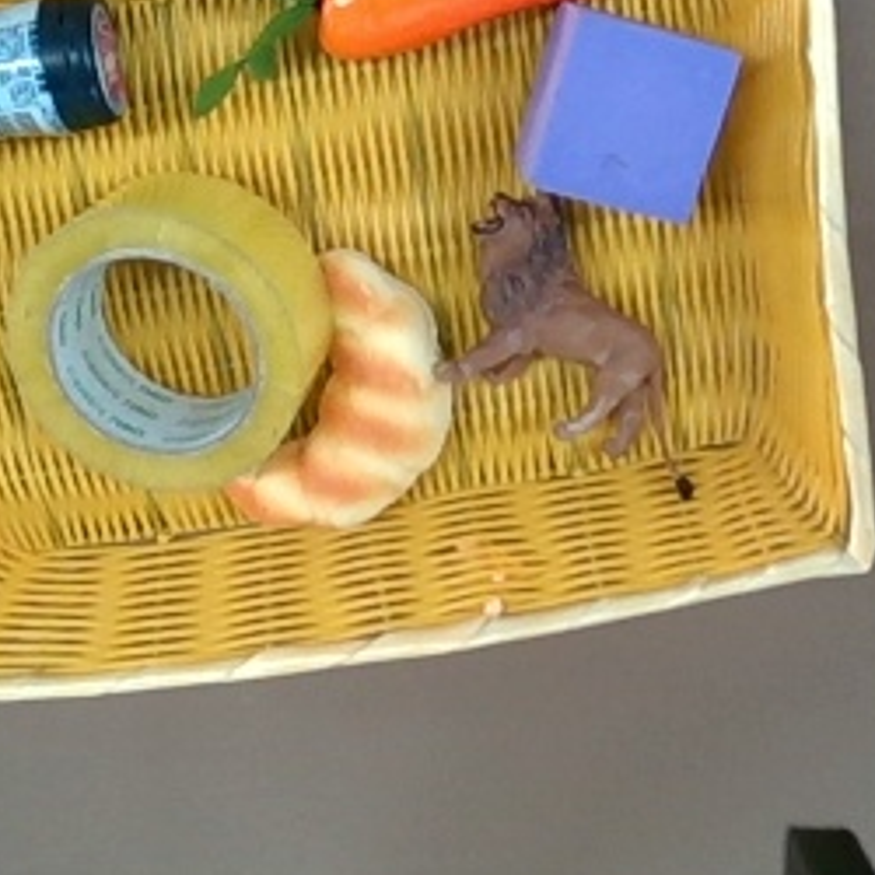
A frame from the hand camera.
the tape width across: 10.8 cm
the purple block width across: 6.5 cm
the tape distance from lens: 51.7 cm
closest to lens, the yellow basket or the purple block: the purple block
